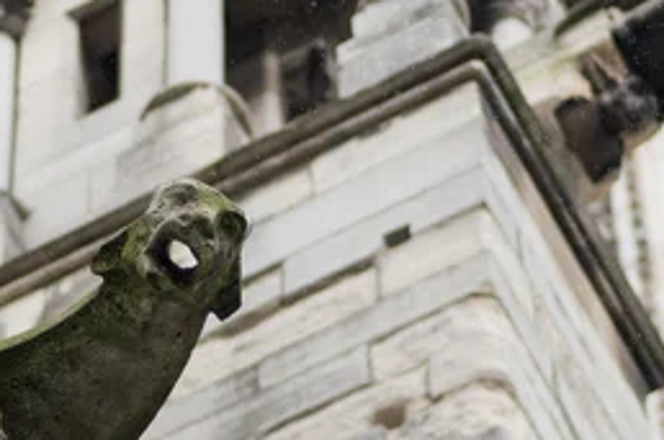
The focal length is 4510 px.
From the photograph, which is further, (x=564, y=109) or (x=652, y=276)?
(x=652, y=276)

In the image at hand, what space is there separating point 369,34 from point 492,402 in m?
3.68

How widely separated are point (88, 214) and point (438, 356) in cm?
384

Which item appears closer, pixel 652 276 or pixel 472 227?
pixel 472 227

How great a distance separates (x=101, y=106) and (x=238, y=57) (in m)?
0.97

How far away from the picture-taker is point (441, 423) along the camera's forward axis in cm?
1386

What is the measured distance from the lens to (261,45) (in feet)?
66.4

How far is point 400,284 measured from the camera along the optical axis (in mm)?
14901

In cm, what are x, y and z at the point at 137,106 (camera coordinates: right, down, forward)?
(-81, -47, 1881)

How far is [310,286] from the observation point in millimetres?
15218

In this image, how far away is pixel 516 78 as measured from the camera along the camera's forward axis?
17.1 metres

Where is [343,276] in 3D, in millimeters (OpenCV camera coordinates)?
(39, 190, 15152)

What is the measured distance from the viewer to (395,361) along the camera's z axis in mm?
14375

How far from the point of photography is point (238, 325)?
15263 millimetres

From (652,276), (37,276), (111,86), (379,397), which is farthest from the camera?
(652,276)

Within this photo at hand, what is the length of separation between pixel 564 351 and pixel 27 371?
7.70m

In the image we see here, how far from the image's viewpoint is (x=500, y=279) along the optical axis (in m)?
14.8

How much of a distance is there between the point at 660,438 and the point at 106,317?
3172 centimetres

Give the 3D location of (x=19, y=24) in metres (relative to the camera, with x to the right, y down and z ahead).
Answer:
(-1.42, -0.89, 20.45)

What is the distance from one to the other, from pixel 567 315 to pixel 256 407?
58.3 inches

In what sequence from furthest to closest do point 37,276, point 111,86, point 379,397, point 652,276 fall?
point 652,276 → point 111,86 → point 37,276 → point 379,397

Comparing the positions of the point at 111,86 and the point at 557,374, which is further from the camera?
the point at 111,86

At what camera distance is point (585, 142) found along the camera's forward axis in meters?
17.1
